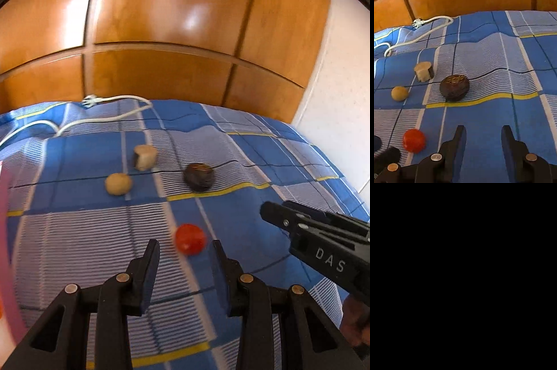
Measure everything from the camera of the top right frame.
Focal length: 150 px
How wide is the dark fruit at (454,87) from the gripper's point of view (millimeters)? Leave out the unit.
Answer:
43
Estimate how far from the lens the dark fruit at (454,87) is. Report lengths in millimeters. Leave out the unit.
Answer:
193
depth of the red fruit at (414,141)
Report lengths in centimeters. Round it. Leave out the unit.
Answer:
15
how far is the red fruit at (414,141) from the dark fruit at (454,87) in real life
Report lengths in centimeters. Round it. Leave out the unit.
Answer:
9
